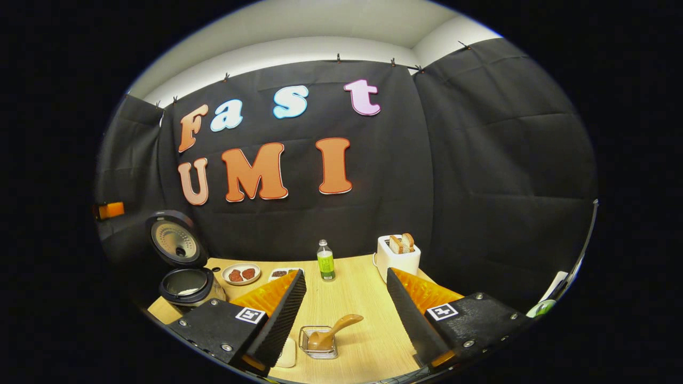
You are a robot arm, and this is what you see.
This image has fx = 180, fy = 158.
What distance separates pixel (x=421, y=109) from the camera?
(1) 0.849 m
(2) 1.607 m
(3) 3.044 m
(4) 0.448 m
Answer: (1)
Given 0.03 m, is pixel (x=415, y=316) nearer the camera than that?
(1) No
(2) Yes
Answer: (1)
Tell me how far into the scene pixel (x=336, y=301) sits, measured from the camera.
(1) 0.247 m
(2) 1.824 m
(3) 0.936 m
(4) 0.481 m
Answer: (4)
Give the depth of pixel (x=327, y=129) relative to the camera.
(1) 0.198 m
(2) 0.505 m
(3) 0.317 m
(4) 0.807 m
Answer: (4)
How much distance separates the camera from pixel (x=398, y=189)?
(1) 2.747 m
(2) 1.560 m
(3) 4.836 m
(4) 0.886 m
Answer: (4)
